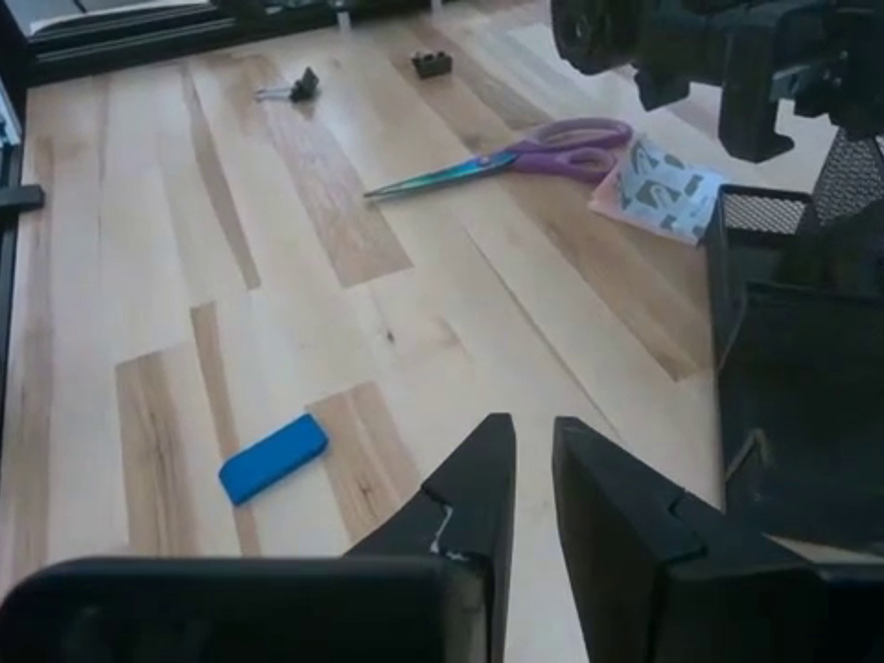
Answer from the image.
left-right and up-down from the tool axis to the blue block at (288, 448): Left by 100 mm, down by 93 mm
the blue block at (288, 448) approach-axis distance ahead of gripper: 148 mm
